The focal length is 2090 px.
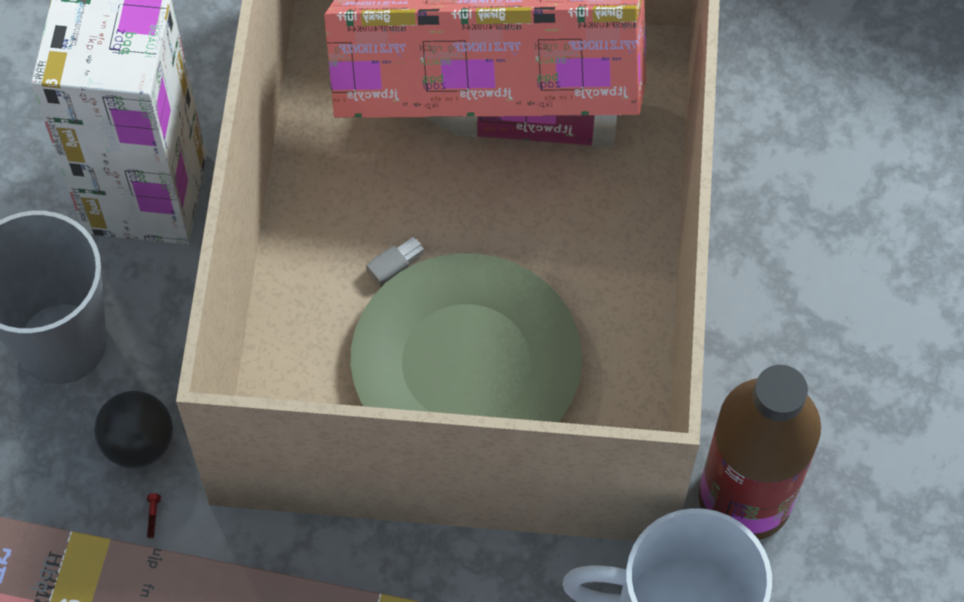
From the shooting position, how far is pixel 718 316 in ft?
4.631

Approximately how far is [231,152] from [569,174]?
0.275 m

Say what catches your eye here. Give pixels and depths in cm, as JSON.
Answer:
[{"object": "bottle", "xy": [761, 450], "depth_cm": 122.3}, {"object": "cup", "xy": [49, 292], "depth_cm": 139.4}]

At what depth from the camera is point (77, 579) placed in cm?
127.3

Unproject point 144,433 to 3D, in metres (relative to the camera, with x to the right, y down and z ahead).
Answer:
(-0.214, 0.084, 1.323)

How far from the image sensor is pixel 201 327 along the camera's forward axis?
4.018ft

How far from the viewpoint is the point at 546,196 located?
4.750ft

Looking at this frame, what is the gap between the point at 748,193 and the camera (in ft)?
4.767

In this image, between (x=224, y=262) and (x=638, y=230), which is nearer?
(x=224, y=262)

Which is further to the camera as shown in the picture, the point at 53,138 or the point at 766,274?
the point at 766,274

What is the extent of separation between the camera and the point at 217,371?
1.297 m

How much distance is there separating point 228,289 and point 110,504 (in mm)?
164

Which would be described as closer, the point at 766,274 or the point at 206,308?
the point at 206,308

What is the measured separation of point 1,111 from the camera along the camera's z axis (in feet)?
4.853

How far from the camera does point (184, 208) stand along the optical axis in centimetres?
140.2

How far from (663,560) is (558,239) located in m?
0.240

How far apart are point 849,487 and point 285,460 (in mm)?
370

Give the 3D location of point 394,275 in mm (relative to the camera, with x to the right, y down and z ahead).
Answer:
(-59, -18, 1410)
